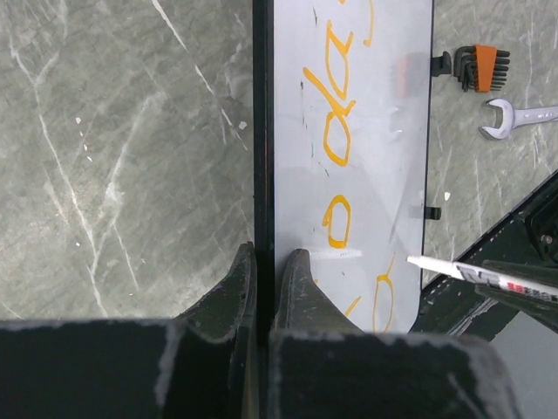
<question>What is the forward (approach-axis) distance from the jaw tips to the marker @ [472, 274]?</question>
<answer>1.4 in.</answer>
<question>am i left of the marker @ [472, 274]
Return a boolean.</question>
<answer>True</answer>
